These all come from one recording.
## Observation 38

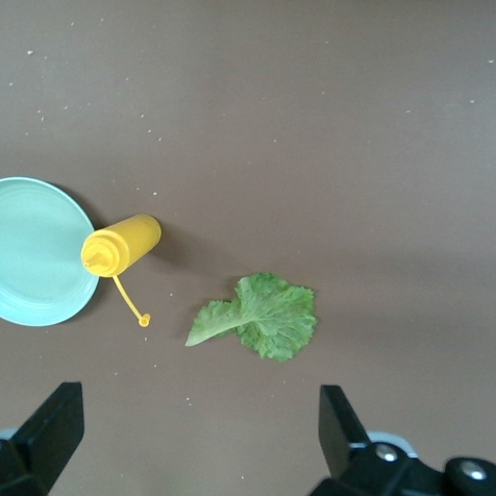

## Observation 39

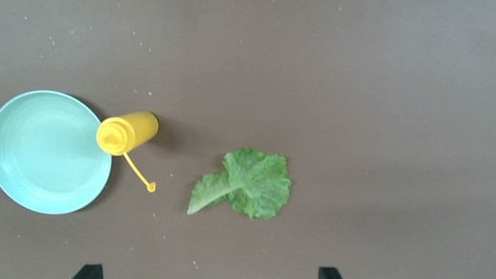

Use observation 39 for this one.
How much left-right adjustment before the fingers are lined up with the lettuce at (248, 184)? About 2.9 cm right, I think.
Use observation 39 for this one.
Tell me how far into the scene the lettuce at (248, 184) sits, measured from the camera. I'd say 58.2 cm.
